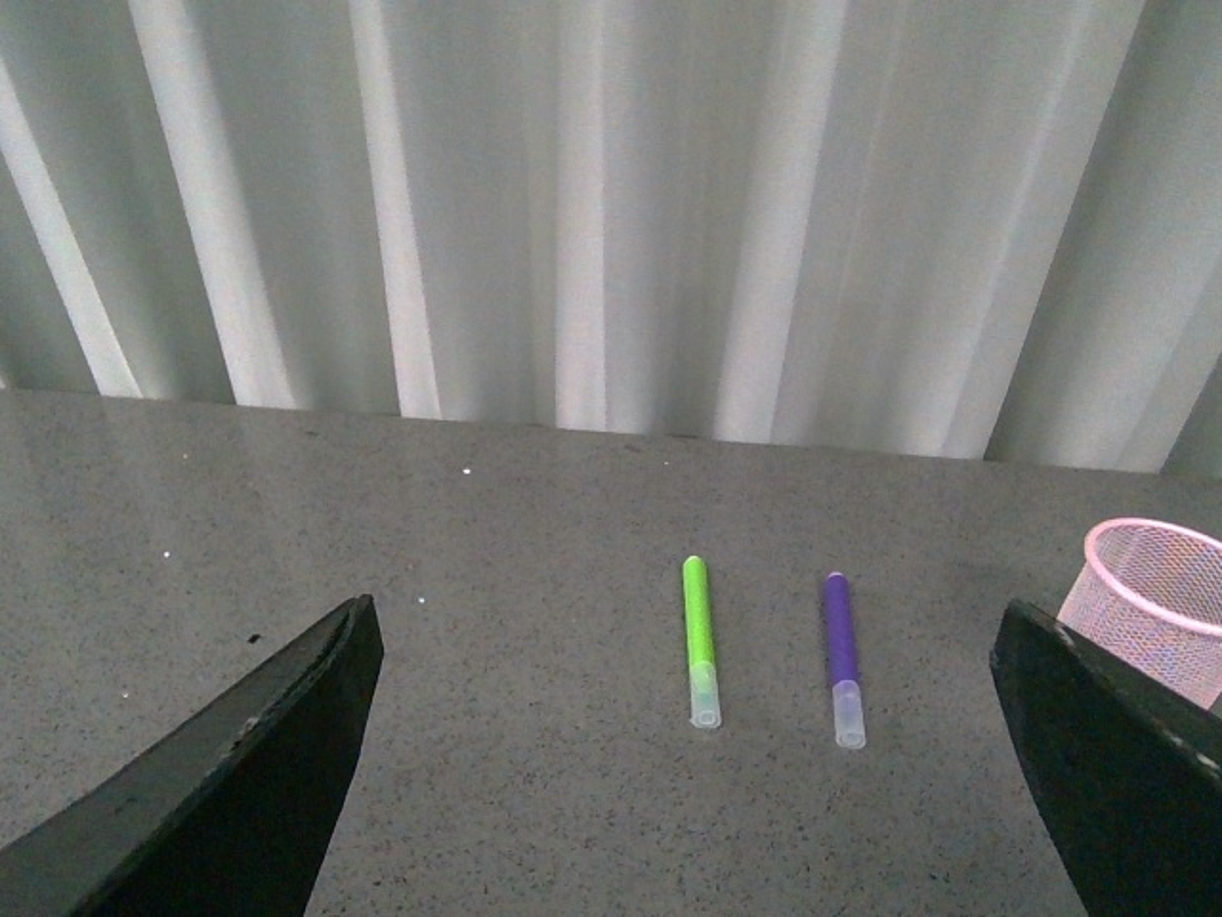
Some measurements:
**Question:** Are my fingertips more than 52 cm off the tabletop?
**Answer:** no

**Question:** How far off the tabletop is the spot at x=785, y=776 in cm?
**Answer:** 0.0 cm

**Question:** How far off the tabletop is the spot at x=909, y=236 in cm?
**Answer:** 18.4 cm

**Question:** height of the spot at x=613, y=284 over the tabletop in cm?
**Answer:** 14.5 cm

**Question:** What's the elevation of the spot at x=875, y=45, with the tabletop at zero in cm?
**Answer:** 31.9 cm

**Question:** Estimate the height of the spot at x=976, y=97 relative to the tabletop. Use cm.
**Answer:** 28.9 cm

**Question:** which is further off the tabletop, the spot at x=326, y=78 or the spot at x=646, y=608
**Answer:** the spot at x=326, y=78

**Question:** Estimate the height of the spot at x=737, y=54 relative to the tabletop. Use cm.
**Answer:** 30.8 cm

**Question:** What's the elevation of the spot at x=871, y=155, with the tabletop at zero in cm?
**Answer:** 24.6 cm

